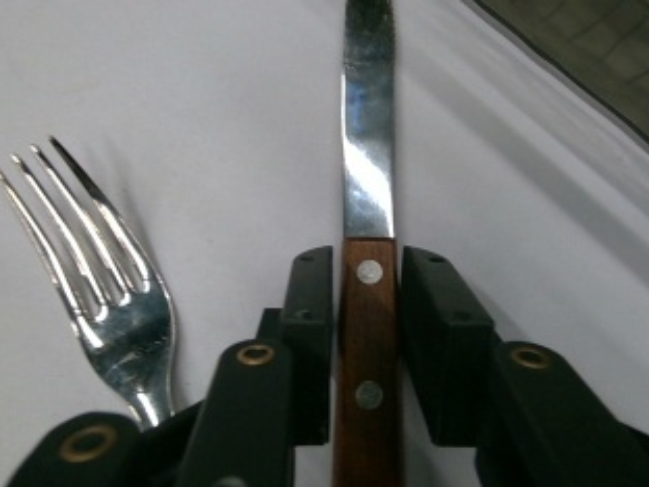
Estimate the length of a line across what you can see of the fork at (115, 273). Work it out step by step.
Physical span ~ 2.3 cm
Edge pixels: (63, 301), (146, 258)
Apparent span = sqrt((146 - 63)**2 + (301 - 258)**2) = 93 px
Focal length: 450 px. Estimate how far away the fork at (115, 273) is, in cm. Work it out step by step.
Distance from the camera = focal length * physical span / apparent span = 450 * 2.3 / 93 = 11.1 cm
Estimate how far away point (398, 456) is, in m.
0.077
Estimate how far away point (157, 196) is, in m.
0.122
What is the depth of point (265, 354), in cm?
6.9
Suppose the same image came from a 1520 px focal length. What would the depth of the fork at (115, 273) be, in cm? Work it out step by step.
Distance from the camera = focal length * physical span / apparent span = 1520 * 2.3 / 93 = 37.6 cm
